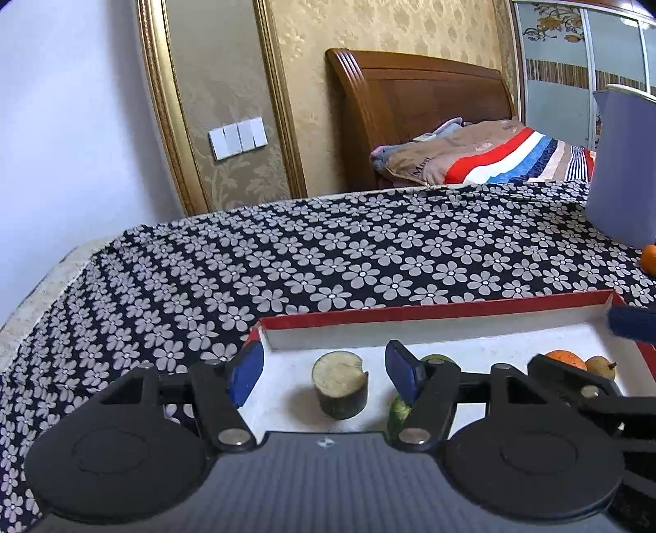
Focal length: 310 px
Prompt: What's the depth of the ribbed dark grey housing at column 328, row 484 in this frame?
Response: 4.7 centimetres.

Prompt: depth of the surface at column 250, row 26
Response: 68.3 centimetres.

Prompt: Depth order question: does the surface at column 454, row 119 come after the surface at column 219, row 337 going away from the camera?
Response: Yes.

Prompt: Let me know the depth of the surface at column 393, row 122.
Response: 108.4 centimetres.

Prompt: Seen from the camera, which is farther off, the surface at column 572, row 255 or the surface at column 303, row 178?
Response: The surface at column 303, row 178.

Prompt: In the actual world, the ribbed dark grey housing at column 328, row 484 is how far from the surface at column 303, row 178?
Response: 102.9 centimetres.

